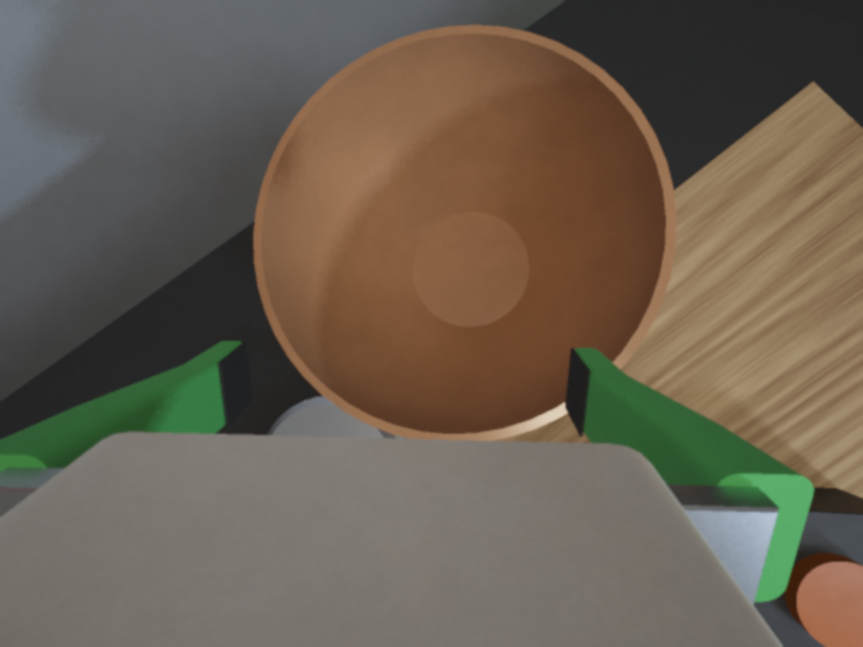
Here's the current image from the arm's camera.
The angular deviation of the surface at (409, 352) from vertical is 38 deg.
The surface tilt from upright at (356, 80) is 5 deg.
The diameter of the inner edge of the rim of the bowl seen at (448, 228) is 6.5 inches.
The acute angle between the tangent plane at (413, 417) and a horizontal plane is 79 deg.
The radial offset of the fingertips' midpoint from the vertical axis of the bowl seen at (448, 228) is 2.3 inches.
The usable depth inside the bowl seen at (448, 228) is 3.5 inches.
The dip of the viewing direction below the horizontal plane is 79 deg.
